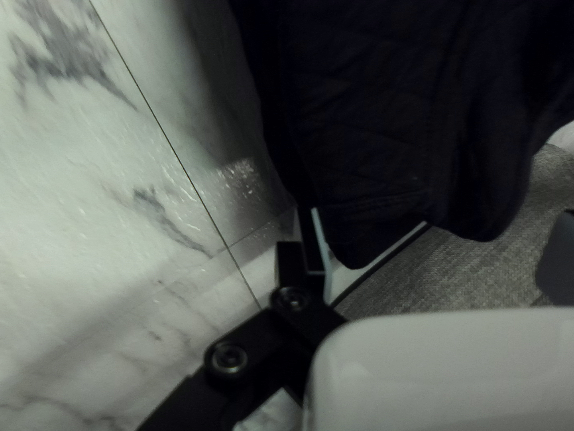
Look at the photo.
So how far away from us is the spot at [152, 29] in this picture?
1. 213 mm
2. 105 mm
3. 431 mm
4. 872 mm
1

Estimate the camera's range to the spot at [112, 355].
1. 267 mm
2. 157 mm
1

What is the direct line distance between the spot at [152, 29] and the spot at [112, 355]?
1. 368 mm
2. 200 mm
2

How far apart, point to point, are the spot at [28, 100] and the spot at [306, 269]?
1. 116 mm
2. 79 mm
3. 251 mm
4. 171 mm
4

